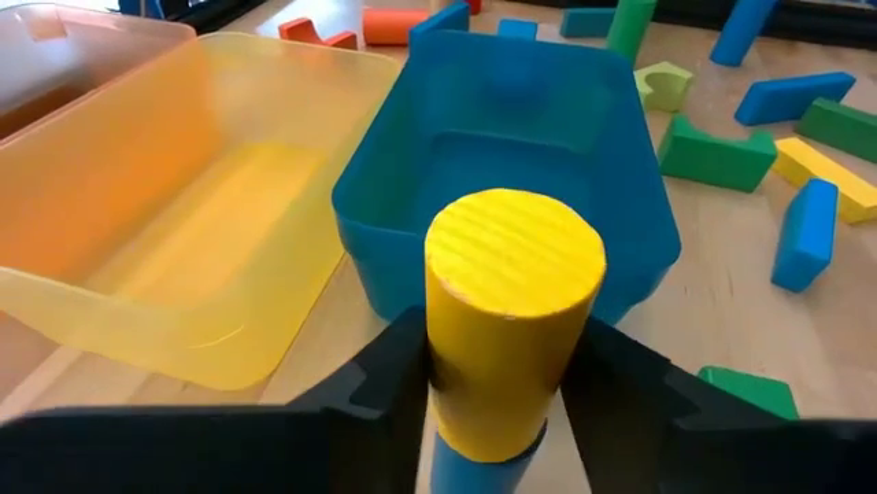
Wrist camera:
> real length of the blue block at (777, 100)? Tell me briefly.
around 85 millimetres
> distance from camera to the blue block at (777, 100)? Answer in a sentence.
It's 332 millimetres away.
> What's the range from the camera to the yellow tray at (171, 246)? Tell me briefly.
Roughly 231 millimetres.
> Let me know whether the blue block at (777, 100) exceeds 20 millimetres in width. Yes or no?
Yes
